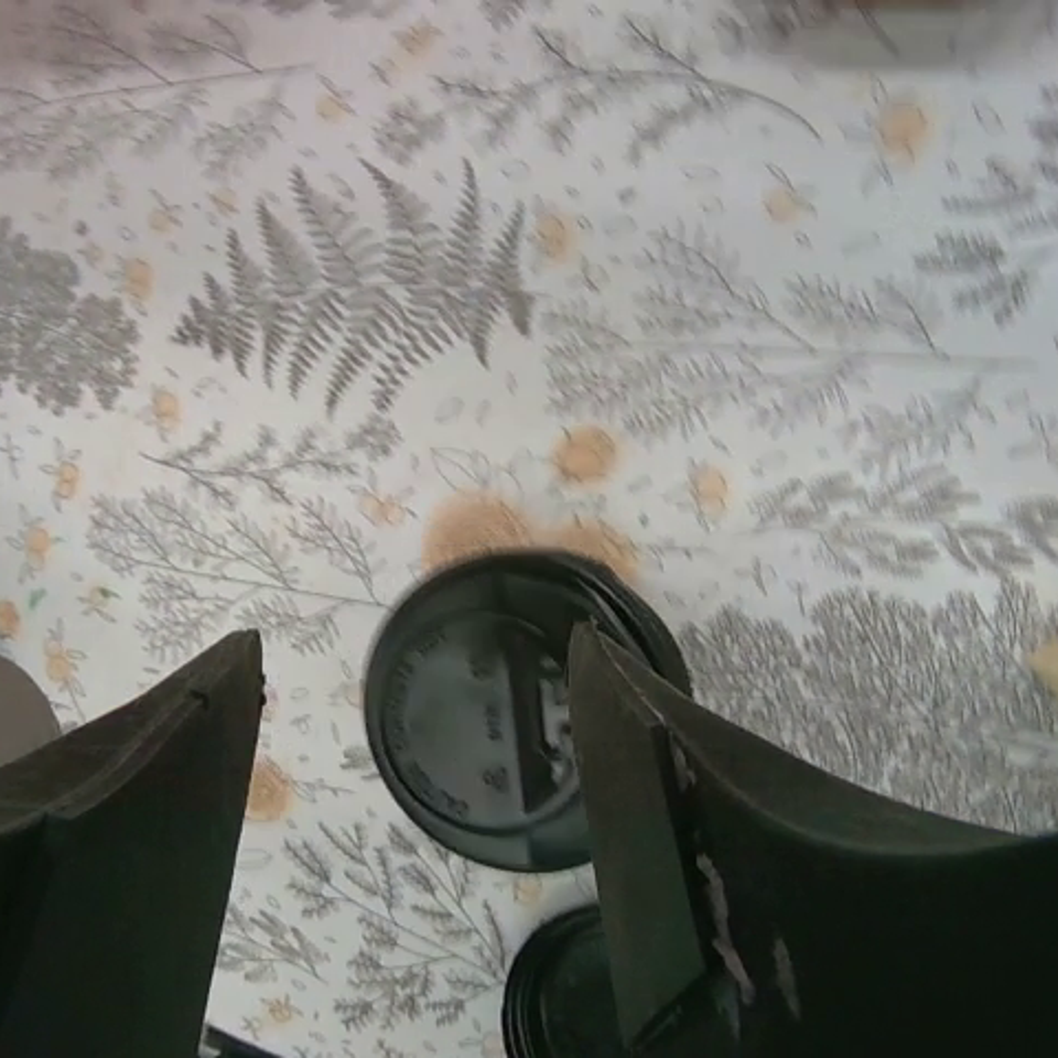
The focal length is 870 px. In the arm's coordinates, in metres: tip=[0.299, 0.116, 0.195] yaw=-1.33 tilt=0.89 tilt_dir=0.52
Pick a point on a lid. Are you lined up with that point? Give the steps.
Lid: pixel (468, 671)
Where the gripper would land if it went straight down: (518, 605)
Error right in the picture ≈ -0.014 m
Error up in the picture ≈ -0.018 m
Picture right, in the arm's axes = (cos(yaw), sin(yaw)) = (cos(-1.33), sin(-1.33)) = (0.238, -0.971)
Picture up, in the arm's axes = (-sin(yaw), cos(yaw)) = (0.971, 0.238)
Move = error right · picture right + error up · picture up = -0.014 · (0.238, -0.971) + (-0.018) · (0.971, 0.238) = (-0.021, 0.009) m
New position = tip + move = (0.299, 0.116) + (-0.021, 0.009) = (0.278, 0.125) m
Distance to move = √((-0.021)² + 0.009²) = 0.023 m
Lined up (within 0.02 m)? 0.023 ≥ 0.02, so no
